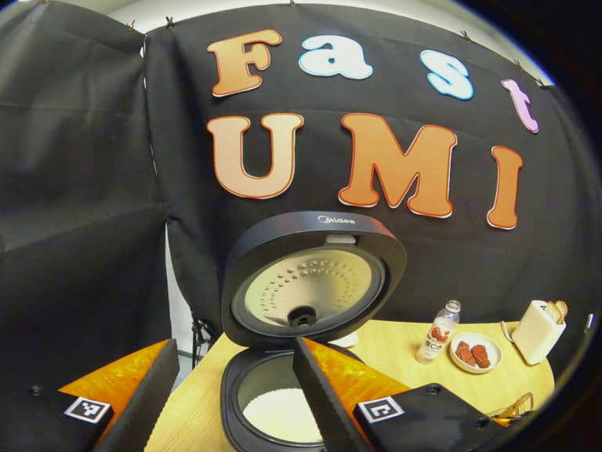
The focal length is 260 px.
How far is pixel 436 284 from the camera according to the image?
0.739m

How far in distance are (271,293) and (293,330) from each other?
0.102 metres

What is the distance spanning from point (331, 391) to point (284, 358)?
309mm

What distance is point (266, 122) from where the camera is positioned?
2.405ft

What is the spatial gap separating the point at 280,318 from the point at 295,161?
1.813 ft

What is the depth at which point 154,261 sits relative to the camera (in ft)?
2.794

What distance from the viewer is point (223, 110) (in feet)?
2.500

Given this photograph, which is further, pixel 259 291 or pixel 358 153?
pixel 358 153

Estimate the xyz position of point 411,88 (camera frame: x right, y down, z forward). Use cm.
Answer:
(38.0, -47.3, 61.2)

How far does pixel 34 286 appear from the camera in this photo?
298mm

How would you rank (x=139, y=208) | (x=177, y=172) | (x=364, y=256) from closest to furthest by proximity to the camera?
(x=364, y=256) → (x=139, y=208) → (x=177, y=172)

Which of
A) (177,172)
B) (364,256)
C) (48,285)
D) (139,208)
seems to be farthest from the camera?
(177,172)

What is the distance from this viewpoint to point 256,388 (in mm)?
326

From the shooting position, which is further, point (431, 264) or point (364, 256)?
point (431, 264)

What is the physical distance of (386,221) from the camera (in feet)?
2.377

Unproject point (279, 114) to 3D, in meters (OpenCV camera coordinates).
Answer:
(-0.046, -0.393, 0.715)

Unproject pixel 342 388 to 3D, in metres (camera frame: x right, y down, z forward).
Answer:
(0.024, 0.078, 0.089)

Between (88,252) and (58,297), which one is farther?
(88,252)

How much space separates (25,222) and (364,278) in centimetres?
67.7

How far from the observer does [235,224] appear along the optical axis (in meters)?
0.872

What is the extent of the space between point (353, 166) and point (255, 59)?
21.19 inches

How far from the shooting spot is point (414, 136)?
637mm

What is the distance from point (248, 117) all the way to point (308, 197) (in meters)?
0.358
